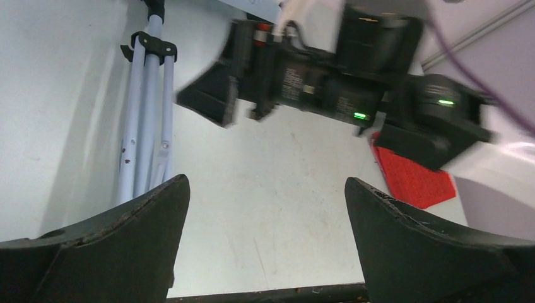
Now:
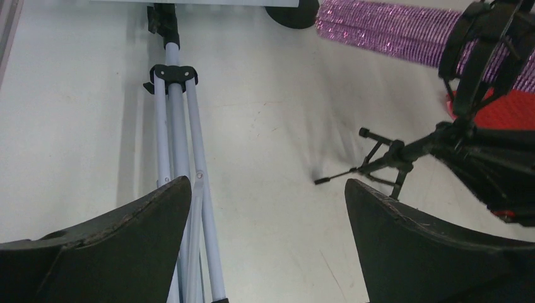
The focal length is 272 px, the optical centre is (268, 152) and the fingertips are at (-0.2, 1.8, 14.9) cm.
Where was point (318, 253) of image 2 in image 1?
[252, 240]
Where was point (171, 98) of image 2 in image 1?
[148, 67]
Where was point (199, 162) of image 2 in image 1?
[166, 133]
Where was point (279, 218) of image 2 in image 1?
[224, 203]
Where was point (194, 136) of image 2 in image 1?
[165, 107]
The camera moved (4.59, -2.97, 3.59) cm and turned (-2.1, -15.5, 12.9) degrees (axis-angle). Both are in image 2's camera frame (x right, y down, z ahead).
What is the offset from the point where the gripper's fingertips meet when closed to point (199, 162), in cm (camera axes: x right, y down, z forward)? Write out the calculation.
Match in image 1: (166, 133)
Lens distortion: small
Corrected for the turn = (166, 133) rotated by (2.1, 15.5, -12.9) degrees = (241, 138)
Parallax in x = 241 - 199 = 42 px
Pixels from centre = 241 - 268 = -27 px
Depth = (focal length * move right - pixels from centre * move ahead) / parallax = (272 * 4.59 - (-27) * 3.59) / 42 = (1248.48 - (-96.93)) / 42 = 1345.41 / 42 = 32.0 cm
Right of the camera = (x - centre x) * depth / focal length = (199 - 268) * 32.0 / 272 = -8.1 cm
Down from the camera = (y - centre y) * depth / focal length = (162 - 152) * 32.0 / 272 = 1.2 cm
From the fingertips = (right, down, depth) - fingertips = (-8.1, 1.2, 32.0) - (-0.2, 1.8, 14.9) = (-7.9, -0.6, 17.1) cm
Would closing now pinch that exact spot? no
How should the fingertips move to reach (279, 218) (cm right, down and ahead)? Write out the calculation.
Match in image 1: (224, 203)
Lens distortion: small
Corrected for the turn = (224, 203) rotated by (2.1, 15.5, -12.9) degrees = (309, 193)
Parallax in x = 309 - 279 = 30 px
Pixels from centre = 309 - 268 = 41 px
Depth = (focal length * move right - pixels from centre * move ahead) / parallax = (272 * 4.59 - 41 * 3.59) / 30 = (1248.48 - 147.19) / 30 = 1101.29 / 30 = 36.7 cm
Right of the camera = (x - centre x) * depth / focal length = (279 - 268) * 36.7 / 272 = 1.5 cm
Down from the camera = (y - centre y) * depth / focal length = (218 - 152) * 36.7 / 272 = 8.9 cm
From the fingertips = (right, down, depth) - fingertips = (1.5, 8.9, 36.7) - (-0.2, 1.8, 14.9) = (1.7, 7.1, 21.8) cm
Would closing now pinch that exact spot? no
